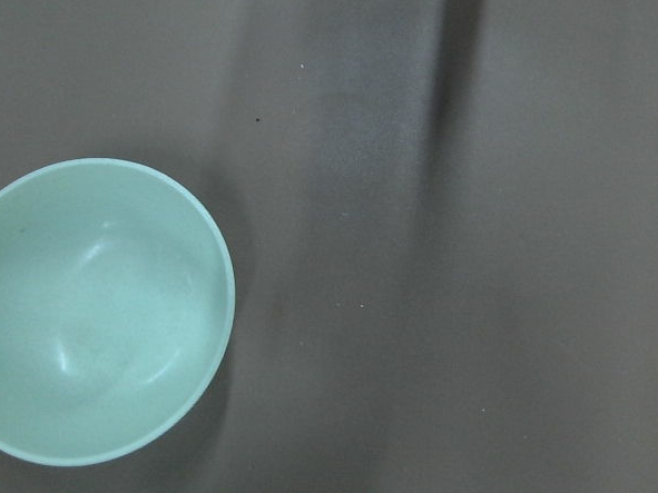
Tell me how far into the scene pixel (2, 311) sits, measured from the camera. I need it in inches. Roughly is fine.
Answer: Roughly 10 inches.
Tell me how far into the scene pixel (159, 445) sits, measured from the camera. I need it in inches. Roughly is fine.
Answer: Roughly 11 inches.
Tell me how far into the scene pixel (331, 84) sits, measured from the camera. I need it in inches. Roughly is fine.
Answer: Roughly 12 inches.
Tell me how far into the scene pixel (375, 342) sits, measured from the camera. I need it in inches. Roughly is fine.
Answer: Roughly 11 inches.
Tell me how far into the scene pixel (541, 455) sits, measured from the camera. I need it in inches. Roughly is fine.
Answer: Roughly 10 inches.
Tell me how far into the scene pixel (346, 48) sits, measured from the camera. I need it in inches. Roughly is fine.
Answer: Roughly 12 inches.
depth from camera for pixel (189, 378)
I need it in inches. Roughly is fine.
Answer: Roughly 9 inches.
